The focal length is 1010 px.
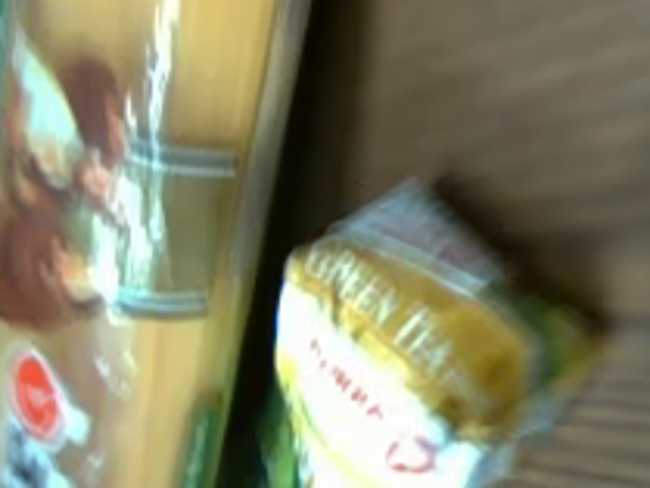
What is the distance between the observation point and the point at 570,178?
0.603 ft

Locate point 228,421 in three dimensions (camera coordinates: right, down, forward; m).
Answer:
(-0.020, 0.038, 0.223)

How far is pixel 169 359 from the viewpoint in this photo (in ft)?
0.64

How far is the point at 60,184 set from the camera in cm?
18.9

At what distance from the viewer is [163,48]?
0.18 metres

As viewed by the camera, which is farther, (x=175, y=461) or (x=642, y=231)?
(x=175, y=461)

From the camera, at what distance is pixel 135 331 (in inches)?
7.59

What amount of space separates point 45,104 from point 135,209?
25 millimetres

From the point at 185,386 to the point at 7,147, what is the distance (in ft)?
0.18

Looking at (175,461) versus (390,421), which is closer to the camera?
(390,421)

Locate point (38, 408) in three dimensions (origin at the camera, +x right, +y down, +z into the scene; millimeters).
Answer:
(-53, 31, 203)

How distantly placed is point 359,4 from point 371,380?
80 millimetres

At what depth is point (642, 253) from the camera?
17.8 cm

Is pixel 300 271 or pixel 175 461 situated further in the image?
pixel 175 461

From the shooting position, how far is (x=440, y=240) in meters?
0.18

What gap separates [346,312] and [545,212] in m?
0.05

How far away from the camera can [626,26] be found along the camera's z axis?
0.17m

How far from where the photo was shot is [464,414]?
166 millimetres

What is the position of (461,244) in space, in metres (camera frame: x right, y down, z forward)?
(0.025, 0.000, 0.179)

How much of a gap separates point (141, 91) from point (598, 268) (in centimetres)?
8.8

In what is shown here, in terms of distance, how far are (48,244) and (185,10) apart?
0.163 feet
